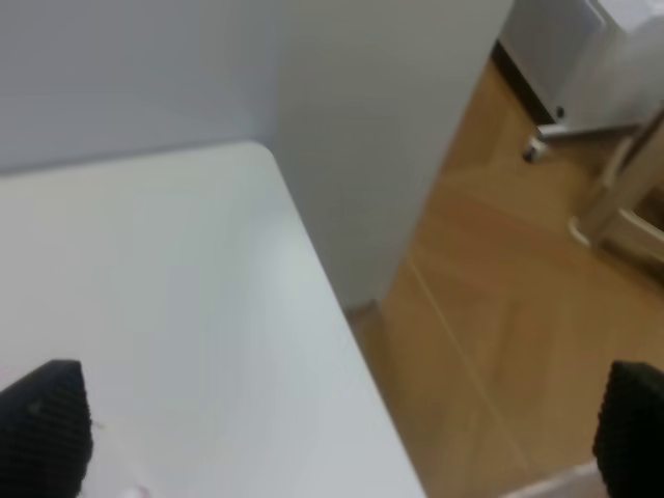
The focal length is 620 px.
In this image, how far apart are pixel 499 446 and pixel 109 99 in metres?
0.996

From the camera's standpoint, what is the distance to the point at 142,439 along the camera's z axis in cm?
54.3

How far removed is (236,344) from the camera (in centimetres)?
60.9

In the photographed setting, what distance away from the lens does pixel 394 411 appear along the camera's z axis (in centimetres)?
126.8

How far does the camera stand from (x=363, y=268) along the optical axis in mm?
1122

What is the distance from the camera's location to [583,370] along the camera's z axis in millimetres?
1382

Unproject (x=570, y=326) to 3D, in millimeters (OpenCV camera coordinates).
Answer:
(554, 169, 1452)

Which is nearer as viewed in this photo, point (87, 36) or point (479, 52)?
point (87, 36)

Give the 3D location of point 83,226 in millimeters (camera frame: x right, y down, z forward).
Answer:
(-256, -27, 656)

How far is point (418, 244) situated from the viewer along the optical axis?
1.541 meters

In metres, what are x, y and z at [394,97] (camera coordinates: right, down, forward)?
(0.082, -0.196, 0.786)

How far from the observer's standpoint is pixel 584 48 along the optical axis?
5.230ft

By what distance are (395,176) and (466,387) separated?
59.0 cm

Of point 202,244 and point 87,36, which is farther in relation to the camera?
point 202,244

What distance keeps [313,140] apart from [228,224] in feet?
0.572

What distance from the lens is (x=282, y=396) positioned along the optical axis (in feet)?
1.921

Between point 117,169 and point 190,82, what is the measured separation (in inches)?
5.37

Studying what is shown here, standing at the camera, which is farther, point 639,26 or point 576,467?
point 639,26

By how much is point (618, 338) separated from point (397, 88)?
3.193 feet

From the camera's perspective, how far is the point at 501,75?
2008mm

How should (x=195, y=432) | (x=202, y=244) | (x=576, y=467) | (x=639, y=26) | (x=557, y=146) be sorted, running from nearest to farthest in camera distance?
(x=195, y=432), (x=202, y=244), (x=576, y=467), (x=639, y=26), (x=557, y=146)

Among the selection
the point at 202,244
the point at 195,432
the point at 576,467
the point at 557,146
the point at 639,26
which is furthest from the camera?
the point at 557,146

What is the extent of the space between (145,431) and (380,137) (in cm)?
48.4
